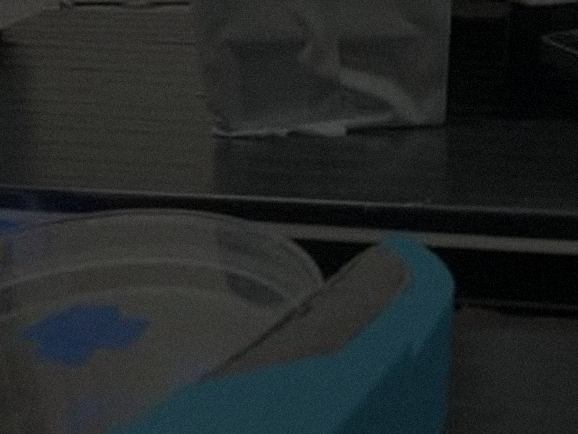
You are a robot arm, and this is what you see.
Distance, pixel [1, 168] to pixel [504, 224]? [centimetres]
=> Looks like 17.8 cm.
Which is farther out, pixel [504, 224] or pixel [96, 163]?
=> I think pixel [96, 163].
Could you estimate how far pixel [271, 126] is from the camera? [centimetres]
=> Pixel [271, 126] sits about 34.8 cm away.
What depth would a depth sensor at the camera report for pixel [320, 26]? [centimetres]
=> Pixel [320, 26] sits about 33.1 cm away.
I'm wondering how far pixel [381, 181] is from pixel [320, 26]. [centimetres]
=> Estimated: 6.8 cm.
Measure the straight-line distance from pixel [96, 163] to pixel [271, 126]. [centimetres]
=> I'd say 6.4 cm.
